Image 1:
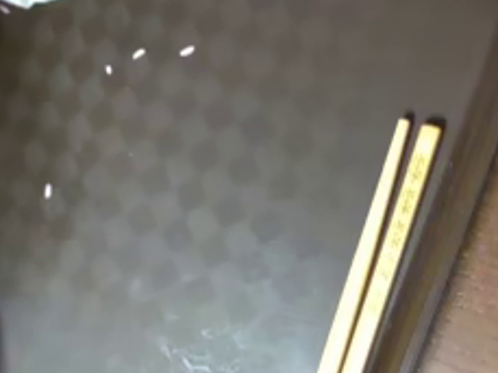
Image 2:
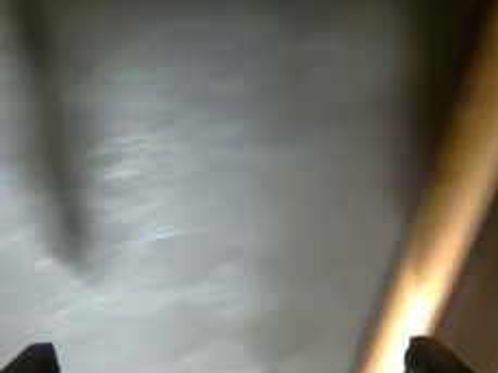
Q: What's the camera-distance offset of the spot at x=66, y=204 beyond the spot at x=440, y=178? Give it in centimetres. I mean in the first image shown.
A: about 5.4 centimetres
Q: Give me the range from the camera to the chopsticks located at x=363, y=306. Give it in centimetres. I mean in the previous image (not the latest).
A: about 26.8 centimetres
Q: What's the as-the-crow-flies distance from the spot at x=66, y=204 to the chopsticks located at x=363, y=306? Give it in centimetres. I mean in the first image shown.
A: about 13.7 centimetres
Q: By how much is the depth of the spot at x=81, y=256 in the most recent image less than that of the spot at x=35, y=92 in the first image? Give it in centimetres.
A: 21.2 centimetres
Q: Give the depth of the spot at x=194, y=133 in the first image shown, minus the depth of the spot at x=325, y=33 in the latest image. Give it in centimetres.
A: 20.4 centimetres
